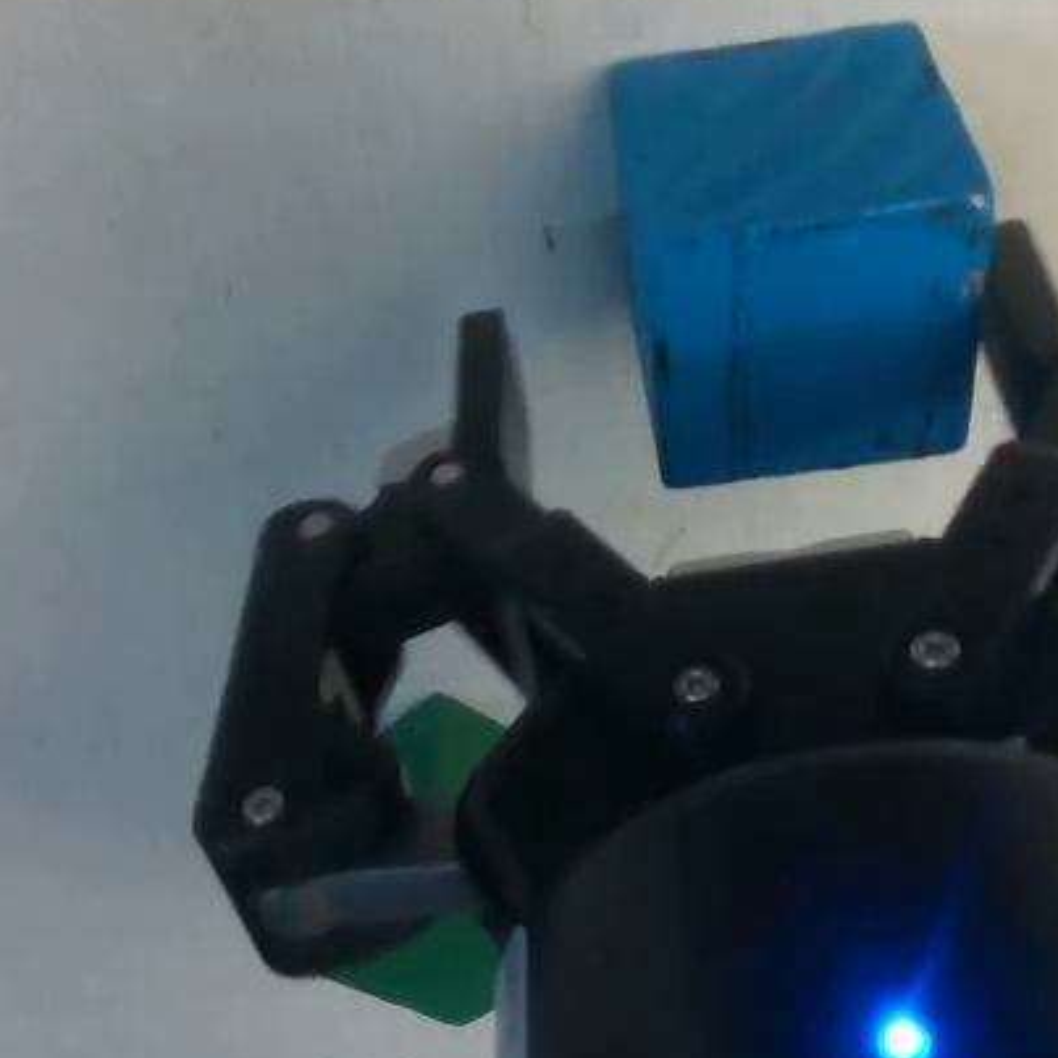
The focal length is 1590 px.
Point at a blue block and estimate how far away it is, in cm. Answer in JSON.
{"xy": [804, 179], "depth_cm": 22.5}
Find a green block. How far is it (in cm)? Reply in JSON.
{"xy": [444, 972], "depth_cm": 36.5}
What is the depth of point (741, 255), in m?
0.22
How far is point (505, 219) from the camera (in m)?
0.28
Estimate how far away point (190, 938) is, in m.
0.44
